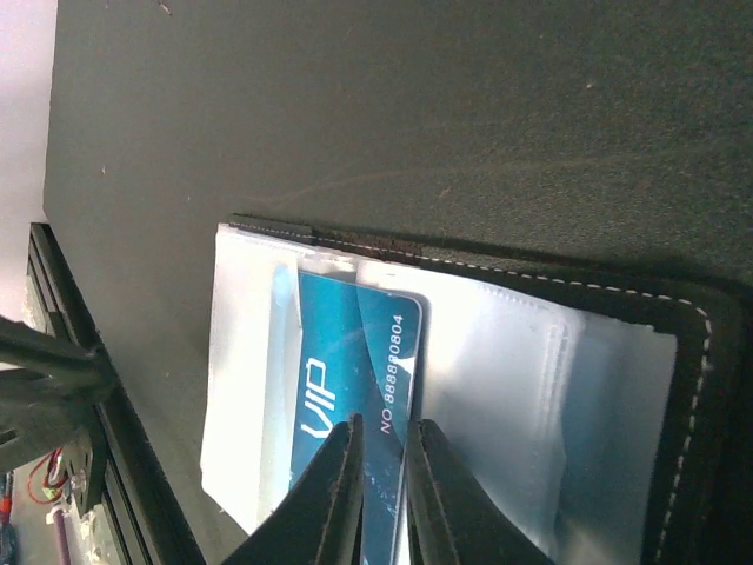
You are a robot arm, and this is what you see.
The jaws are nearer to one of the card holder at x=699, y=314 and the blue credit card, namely the blue credit card.
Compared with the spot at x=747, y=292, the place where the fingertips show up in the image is lower.
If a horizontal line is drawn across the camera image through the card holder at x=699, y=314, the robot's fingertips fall below it.
